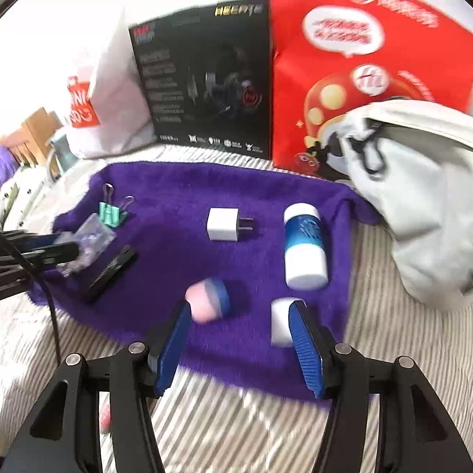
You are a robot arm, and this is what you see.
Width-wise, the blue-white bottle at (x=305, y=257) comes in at 3.4 centimetres.
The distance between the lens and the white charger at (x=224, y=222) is 21.4 centimetres.
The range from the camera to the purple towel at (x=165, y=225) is 24.9 centimetres.
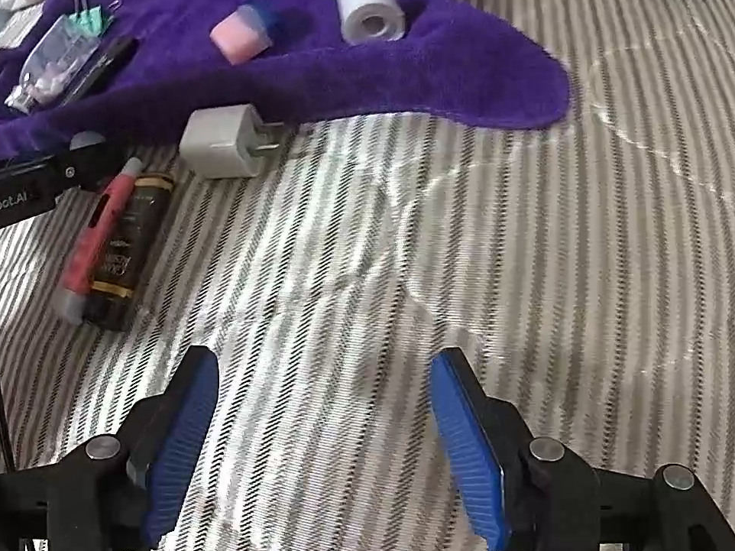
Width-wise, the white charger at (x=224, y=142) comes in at 3.1 centimetres.
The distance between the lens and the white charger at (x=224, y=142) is 19.0 centimetres.
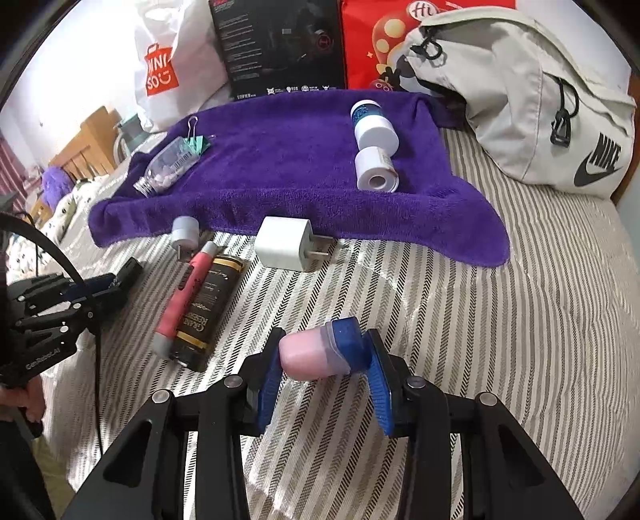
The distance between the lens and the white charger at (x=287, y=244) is 13.6 centimetres.
